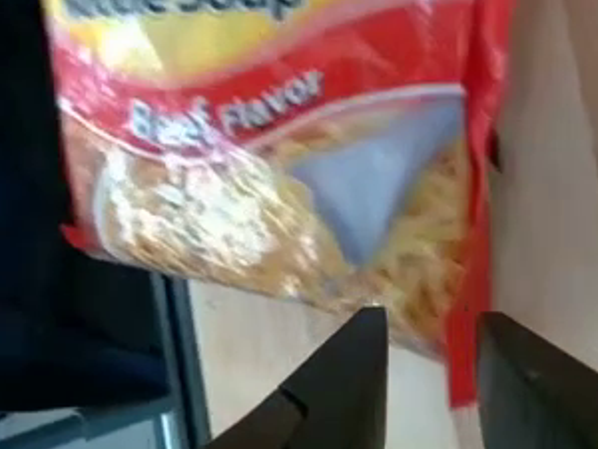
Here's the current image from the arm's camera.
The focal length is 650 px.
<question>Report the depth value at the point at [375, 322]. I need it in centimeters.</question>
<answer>Approximately 9.6 cm</answer>
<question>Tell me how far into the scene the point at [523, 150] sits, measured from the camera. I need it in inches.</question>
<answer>Approximately 5.1 in</answer>
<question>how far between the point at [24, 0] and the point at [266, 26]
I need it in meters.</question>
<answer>Approximately 0.652 m</answer>
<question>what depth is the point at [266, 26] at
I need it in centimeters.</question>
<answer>Approximately 12.8 cm</answer>
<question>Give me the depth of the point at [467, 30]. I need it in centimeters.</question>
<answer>Approximately 11.0 cm</answer>
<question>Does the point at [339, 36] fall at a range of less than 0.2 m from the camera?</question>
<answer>Yes</answer>
